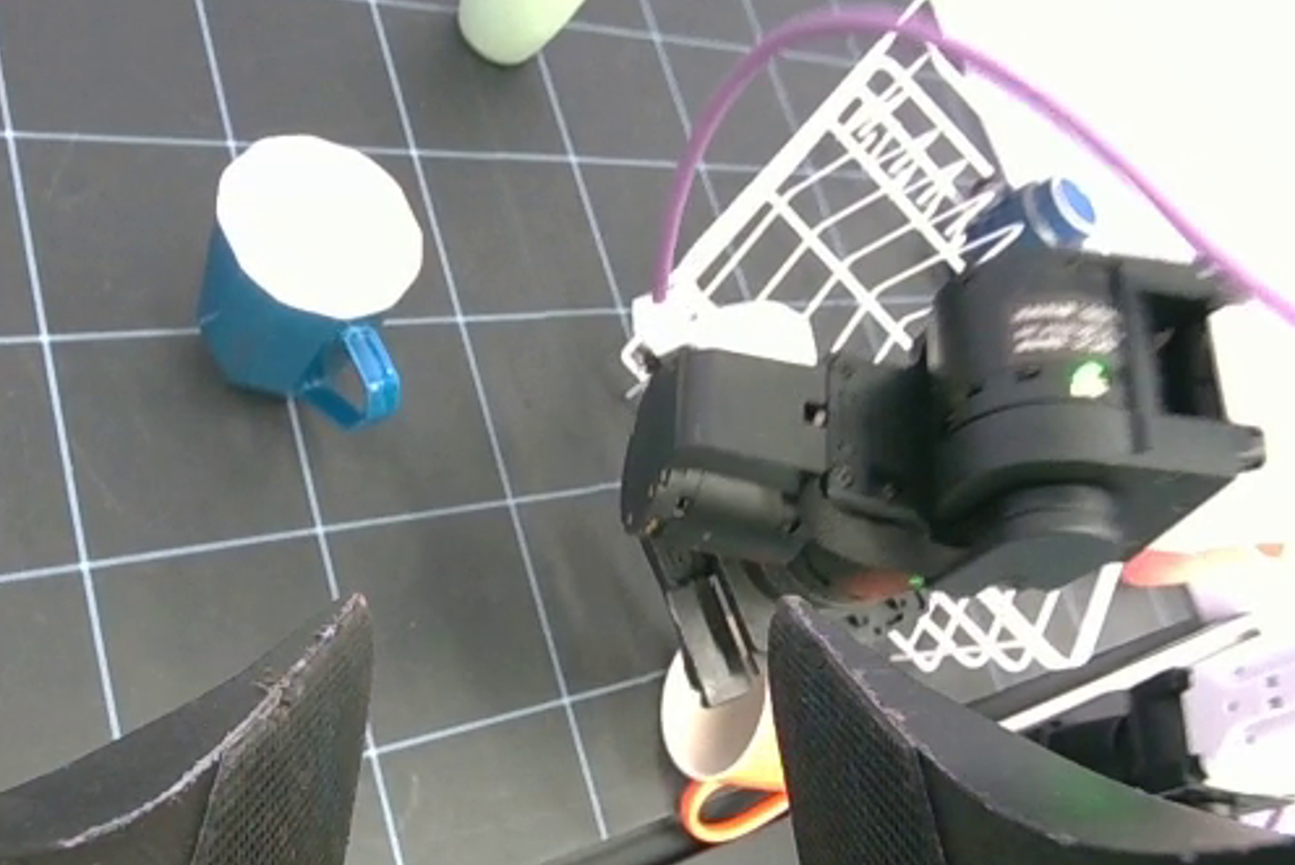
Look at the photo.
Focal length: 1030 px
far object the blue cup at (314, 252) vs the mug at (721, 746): mug
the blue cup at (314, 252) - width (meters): 0.079
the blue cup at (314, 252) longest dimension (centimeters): 11.5
